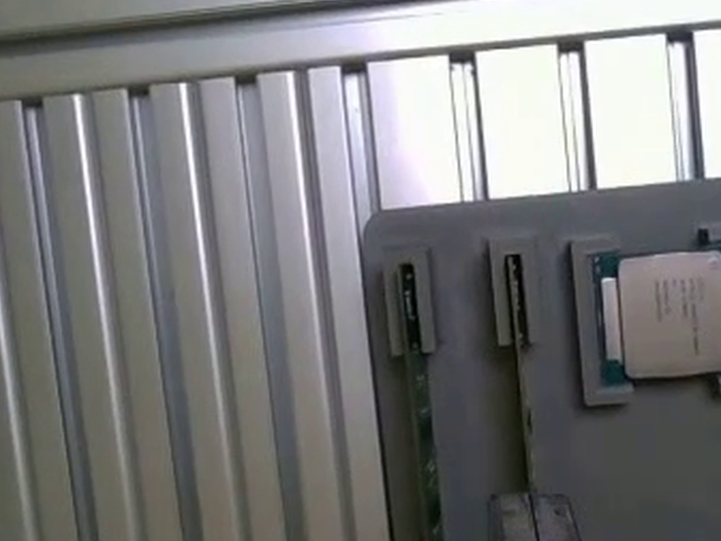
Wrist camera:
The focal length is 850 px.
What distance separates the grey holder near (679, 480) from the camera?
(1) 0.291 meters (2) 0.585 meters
1
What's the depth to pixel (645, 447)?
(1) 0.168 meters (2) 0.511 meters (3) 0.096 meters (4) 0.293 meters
4
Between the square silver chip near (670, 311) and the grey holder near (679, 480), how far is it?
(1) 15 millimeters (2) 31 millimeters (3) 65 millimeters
3
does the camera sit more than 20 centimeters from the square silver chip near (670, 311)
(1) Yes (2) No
1
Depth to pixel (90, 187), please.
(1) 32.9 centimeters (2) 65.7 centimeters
1
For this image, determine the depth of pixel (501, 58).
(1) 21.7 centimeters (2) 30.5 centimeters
2
